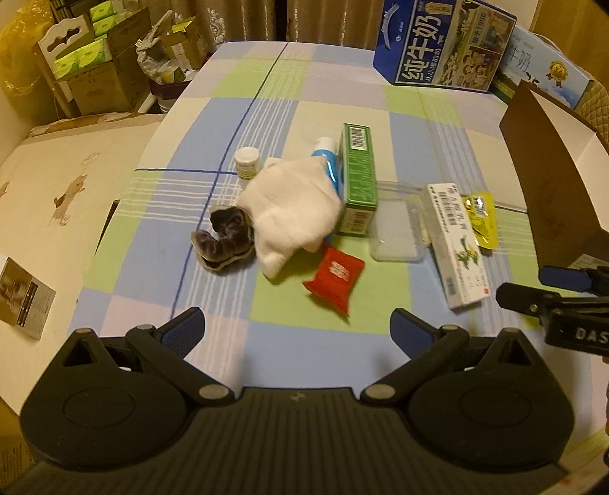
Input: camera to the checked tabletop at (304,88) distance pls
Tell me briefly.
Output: Depth: 437 mm.
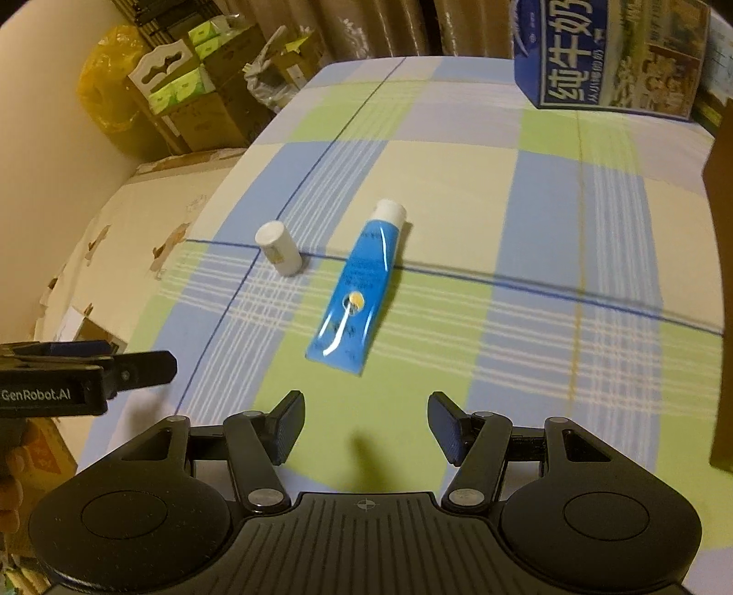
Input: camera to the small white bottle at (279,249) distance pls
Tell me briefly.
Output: Depth: 272 mm.
